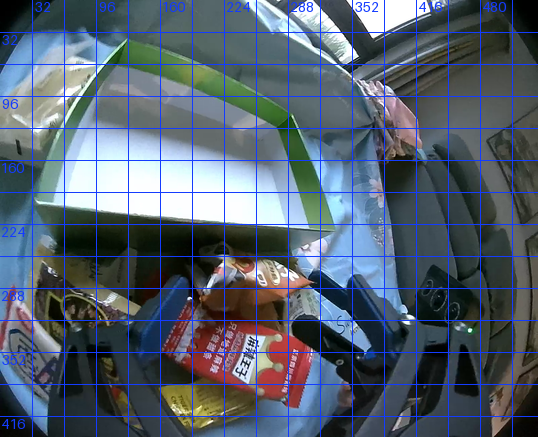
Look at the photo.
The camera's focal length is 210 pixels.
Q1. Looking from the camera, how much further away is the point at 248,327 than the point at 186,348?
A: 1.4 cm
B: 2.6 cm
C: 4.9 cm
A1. B: 2.6 cm

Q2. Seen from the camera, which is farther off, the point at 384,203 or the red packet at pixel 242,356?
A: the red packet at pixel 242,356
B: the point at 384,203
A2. B: the point at 384,203

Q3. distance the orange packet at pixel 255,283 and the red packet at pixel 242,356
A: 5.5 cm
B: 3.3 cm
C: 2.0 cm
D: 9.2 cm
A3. A: 5.5 cm

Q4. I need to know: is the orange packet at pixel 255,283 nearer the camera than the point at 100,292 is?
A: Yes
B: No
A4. B: No

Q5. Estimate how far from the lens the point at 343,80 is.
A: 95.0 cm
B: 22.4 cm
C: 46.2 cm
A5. C: 46.2 cm

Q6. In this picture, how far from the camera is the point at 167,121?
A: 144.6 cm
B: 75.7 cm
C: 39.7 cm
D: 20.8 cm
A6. D: 20.8 cm

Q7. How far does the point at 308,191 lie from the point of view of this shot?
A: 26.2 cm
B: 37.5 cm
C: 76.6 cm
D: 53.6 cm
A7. A: 26.2 cm

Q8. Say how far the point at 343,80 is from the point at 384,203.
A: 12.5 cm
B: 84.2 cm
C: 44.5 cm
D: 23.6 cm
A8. C: 44.5 cm

